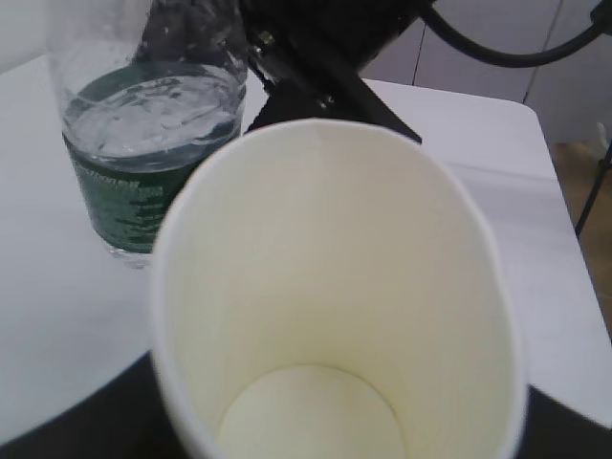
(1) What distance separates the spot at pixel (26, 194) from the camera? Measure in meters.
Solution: 0.35 m.
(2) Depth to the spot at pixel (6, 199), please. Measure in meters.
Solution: 0.35 m.
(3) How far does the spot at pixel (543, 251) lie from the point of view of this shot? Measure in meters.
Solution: 0.34 m.
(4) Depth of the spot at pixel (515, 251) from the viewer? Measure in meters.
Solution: 0.34 m.
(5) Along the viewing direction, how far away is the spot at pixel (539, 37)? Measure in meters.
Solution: 1.50 m.
